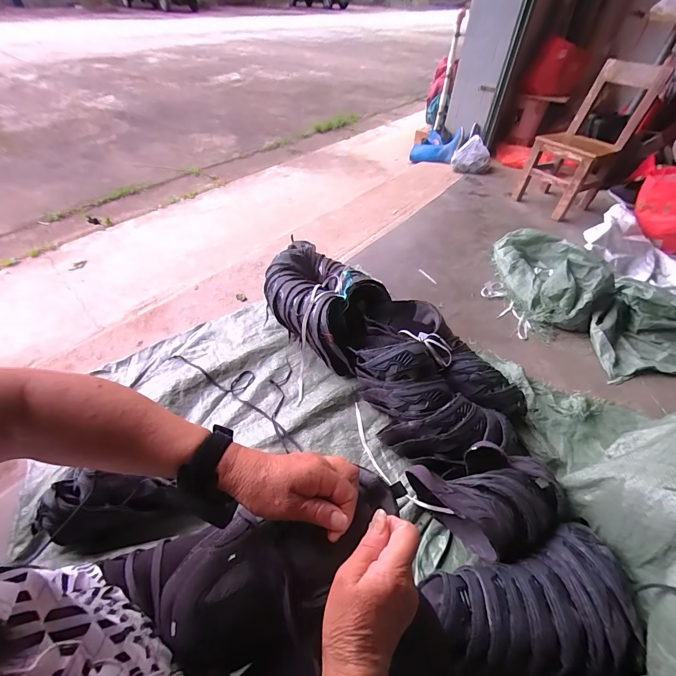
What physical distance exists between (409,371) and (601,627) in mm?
519

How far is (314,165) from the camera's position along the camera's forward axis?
95.20 inches

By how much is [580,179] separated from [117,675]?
227.6cm

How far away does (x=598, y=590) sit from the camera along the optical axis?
565 mm

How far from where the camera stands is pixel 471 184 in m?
2.179

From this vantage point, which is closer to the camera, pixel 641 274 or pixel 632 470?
pixel 632 470

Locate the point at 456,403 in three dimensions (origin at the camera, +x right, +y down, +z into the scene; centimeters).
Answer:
(27.3, 15.1, 76.4)

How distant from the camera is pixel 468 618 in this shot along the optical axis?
0.518 meters

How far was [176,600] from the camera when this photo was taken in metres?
0.307

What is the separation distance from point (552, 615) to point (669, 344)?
3.575 feet

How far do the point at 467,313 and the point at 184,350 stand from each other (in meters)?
1.021

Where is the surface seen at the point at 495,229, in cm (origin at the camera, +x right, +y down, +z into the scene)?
(83.9, -57.6, 177.1)

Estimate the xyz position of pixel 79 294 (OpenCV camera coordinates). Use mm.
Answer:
(-1060, -179, 1366)

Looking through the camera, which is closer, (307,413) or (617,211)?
(307,413)

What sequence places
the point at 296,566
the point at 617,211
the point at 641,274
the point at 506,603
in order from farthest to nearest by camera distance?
the point at 617,211, the point at 641,274, the point at 506,603, the point at 296,566

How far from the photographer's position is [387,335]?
3.106 feet

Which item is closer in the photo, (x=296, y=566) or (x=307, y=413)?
(x=296, y=566)

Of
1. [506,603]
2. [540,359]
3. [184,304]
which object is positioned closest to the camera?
[506,603]

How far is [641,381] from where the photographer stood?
1054 millimetres

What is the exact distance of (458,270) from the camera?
148.1 centimetres

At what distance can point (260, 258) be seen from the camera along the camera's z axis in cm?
151.5

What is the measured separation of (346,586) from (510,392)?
720mm

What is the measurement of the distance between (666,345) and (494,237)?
32.36 inches
